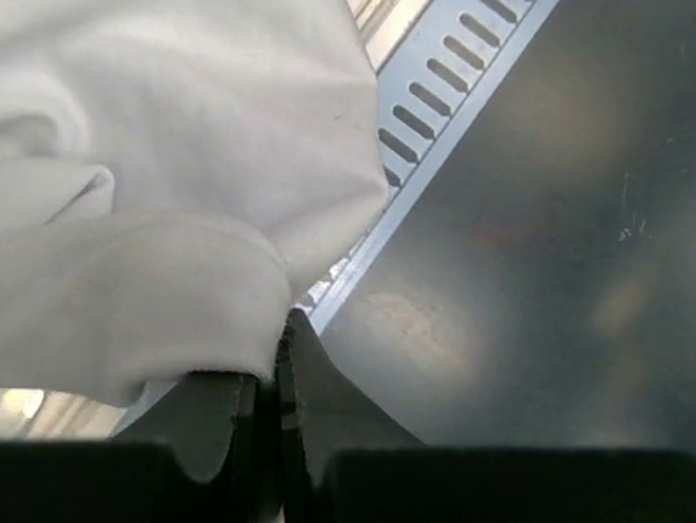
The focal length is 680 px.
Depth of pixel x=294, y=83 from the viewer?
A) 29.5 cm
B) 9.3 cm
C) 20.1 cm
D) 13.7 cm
C
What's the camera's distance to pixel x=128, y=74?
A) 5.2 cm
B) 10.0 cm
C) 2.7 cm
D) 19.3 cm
D
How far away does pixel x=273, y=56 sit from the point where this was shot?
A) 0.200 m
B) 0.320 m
A
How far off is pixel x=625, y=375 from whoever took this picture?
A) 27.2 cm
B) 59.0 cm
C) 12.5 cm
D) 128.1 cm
A
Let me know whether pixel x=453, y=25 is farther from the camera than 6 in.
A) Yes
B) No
A
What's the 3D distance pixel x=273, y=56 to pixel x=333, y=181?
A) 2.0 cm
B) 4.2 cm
B
